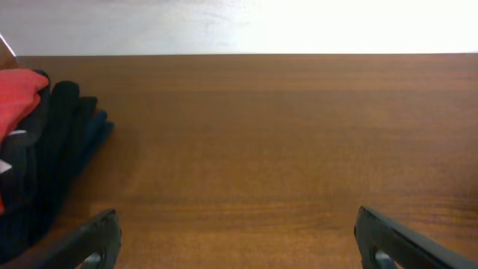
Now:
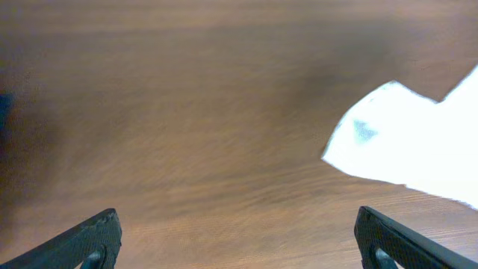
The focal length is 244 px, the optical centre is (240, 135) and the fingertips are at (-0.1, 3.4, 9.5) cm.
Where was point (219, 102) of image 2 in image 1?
[272, 141]
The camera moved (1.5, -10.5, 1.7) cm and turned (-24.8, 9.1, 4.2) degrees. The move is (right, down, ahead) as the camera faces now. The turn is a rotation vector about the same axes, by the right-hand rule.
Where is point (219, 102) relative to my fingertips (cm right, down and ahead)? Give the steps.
Match in image 1: (272, 141)
Lens distortion: small
With the camera's turn undone = (272, 141) rotated by (24.8, -9.1, -4.2) degrees = (230, 29)
Disparity in y = 29 − 102 = -73 px
Pixels from centre = 29 − 135 = -106 px
Depth = (focal length × move down − pixels from centre × move ahead) ÷ disparity = (244 × (-10.5) − (-106) × 1.7) ÷ (-73) = (-2562 − (-180.2)) ÷ (-73) = -2381.8 ÷ (-73) = 32.6 cm
Right of the camera = (x − centre x) × depth ÷ focal length = (219 − 240) × 32.6 ÷ 244 = -2.8 cm
Down from the camera = (y − centre y) × depth ÷ focal length = (102 − 135) × 32.6 ÷ 244 = -4.4 cm
Offset = (right, down, depth) − fingertips = (-2.8, -4.4, 32.6) − (-0.1, 3.4, 9.5) = (-2.7, -7.8, 23.1) cm
If I closed now, would that point be between the fingertips? no
